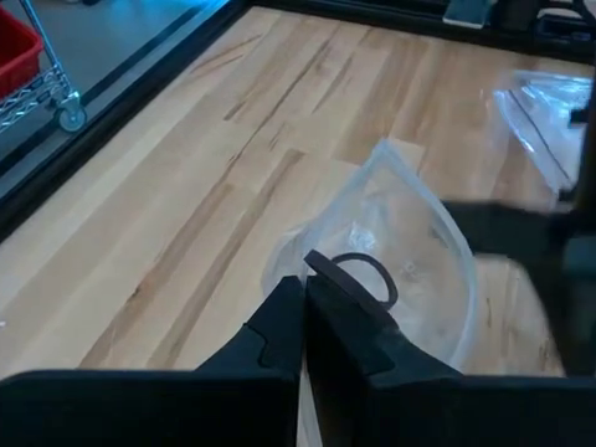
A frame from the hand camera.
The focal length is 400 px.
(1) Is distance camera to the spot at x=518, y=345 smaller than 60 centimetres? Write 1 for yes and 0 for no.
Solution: 1
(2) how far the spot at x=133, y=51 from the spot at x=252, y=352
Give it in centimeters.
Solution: 240.9
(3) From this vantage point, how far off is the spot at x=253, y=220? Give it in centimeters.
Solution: 35.9
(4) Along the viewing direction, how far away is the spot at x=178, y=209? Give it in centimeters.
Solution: 36.6
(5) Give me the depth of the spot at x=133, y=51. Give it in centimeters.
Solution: 209.4
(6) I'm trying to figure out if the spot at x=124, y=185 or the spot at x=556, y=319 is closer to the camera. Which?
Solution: spot at x=556, y=319
